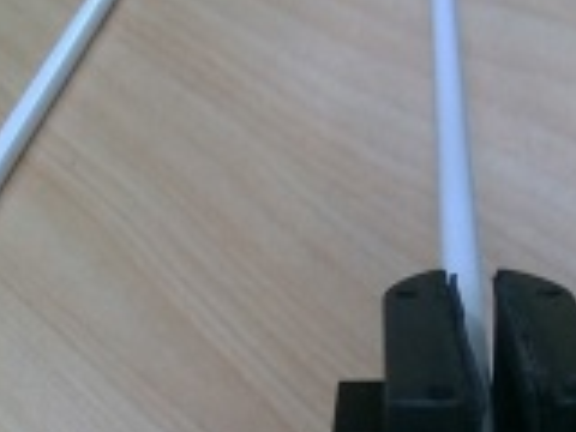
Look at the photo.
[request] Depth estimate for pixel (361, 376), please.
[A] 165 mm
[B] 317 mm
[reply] [A] 165 mm
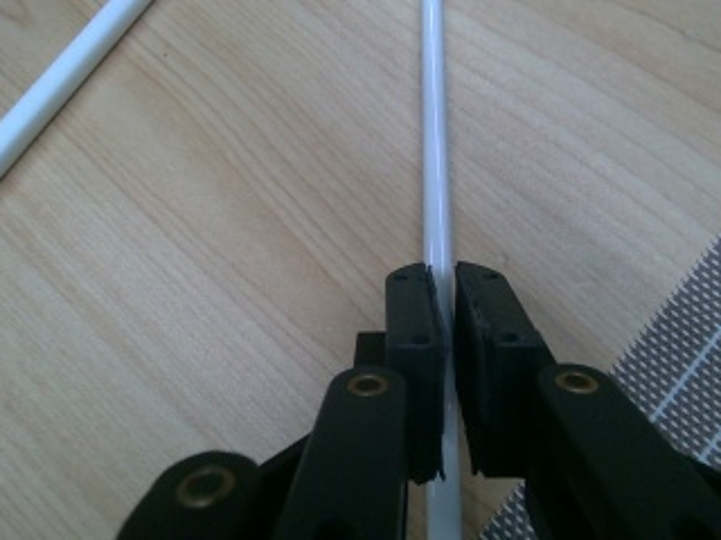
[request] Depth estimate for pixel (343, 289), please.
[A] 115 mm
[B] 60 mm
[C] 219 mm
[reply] [A] 115 mm
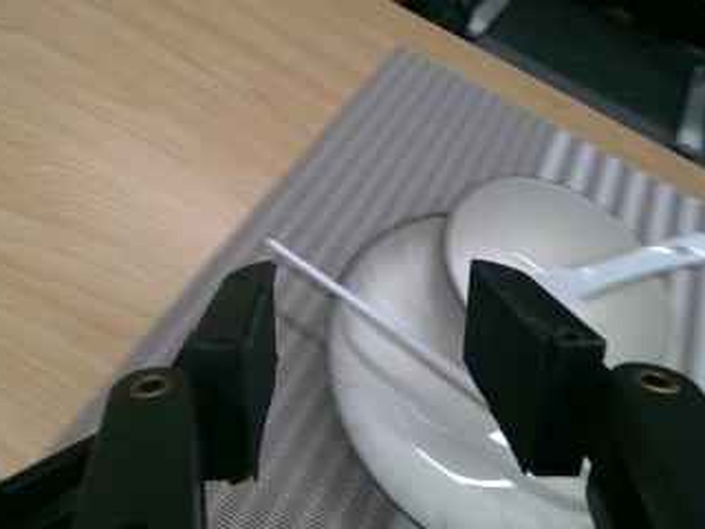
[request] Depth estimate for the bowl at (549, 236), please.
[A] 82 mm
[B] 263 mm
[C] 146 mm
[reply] [B] 263 mm
